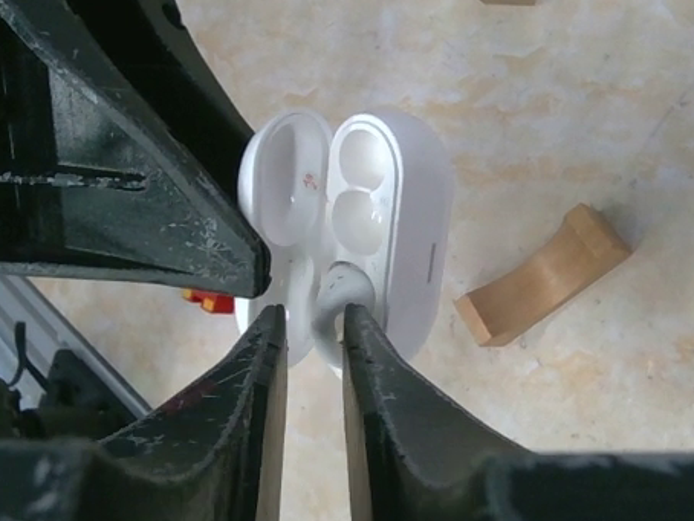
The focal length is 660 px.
The approach-axis offset between the TCP and the wooden arch block near (x=506, y=306) is 9.0 cm.
The lateral move that lines the hand up with the wooden arch block near (x=506, y=306) is 8.5 cm right.
In the pointing direction, the distance still to close between the jaws and the white charging case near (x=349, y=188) is 2.3 cm.
